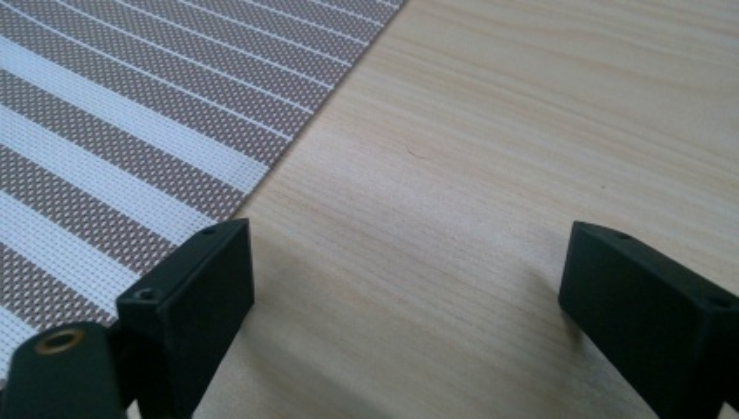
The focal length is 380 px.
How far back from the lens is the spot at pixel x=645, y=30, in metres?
Approximately 0.151 m.

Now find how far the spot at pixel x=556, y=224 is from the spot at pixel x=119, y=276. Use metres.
Approximately 0.128 m.

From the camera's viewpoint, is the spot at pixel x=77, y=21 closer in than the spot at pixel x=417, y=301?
No.

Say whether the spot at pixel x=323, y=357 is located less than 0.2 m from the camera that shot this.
Yes.

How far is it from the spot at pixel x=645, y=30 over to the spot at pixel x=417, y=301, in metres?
Approximately 0.146 m.

